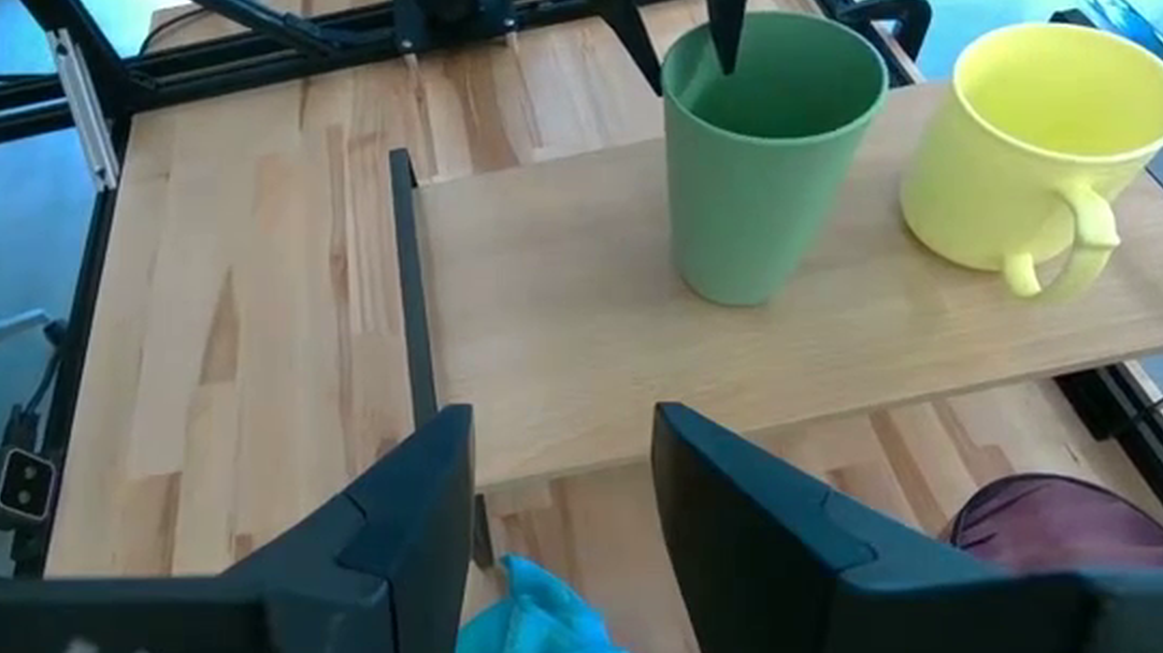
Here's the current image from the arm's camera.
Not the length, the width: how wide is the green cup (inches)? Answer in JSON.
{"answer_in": 2.9}
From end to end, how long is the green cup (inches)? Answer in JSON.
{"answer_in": 5.2}
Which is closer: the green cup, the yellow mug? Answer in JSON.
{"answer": "green cup"}
